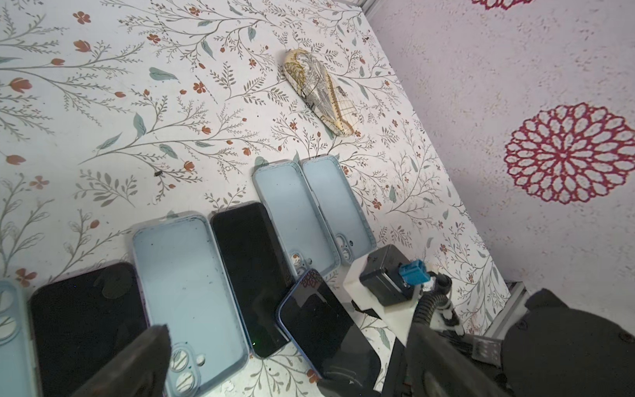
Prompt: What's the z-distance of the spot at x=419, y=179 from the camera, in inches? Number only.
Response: 20.7

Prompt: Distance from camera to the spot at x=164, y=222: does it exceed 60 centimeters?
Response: No

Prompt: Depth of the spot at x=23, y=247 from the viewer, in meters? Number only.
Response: 0.187

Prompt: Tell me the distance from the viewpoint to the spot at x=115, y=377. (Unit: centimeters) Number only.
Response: 6.6

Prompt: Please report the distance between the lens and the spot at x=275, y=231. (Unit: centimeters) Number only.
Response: 31.0

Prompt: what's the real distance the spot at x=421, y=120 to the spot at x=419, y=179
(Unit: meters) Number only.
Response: 0.242

